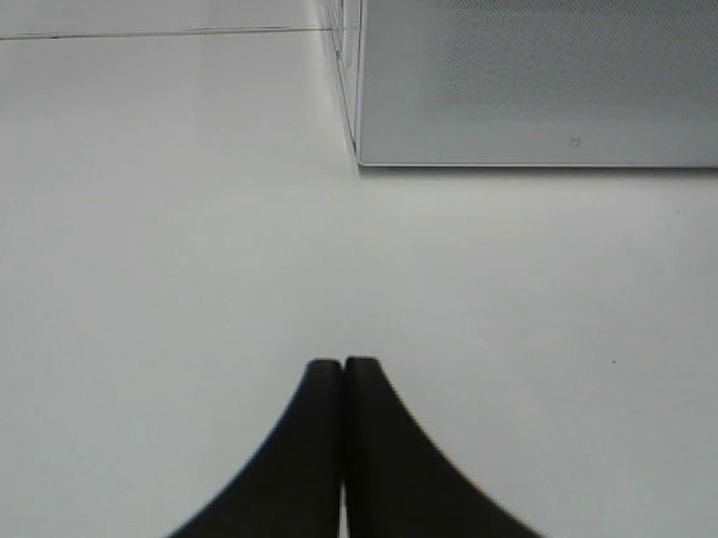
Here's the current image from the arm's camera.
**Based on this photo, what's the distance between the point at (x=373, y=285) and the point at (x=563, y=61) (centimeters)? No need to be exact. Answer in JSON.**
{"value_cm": 21}

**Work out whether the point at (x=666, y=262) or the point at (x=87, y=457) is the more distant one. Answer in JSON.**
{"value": "point at (x=666, y=262)"}

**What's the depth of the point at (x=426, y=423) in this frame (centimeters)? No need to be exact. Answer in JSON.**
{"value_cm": 38}

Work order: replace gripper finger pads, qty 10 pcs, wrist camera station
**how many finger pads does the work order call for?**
The work order calls for 10 pcs.

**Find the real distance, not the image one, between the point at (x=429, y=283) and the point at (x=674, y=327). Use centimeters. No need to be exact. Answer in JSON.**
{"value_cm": 16}

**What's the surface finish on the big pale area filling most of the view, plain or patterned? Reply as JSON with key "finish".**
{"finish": "plain"}

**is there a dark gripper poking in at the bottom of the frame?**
Yes, a dark gripper comes in from the bottom edge.

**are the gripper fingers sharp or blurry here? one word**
Blurry

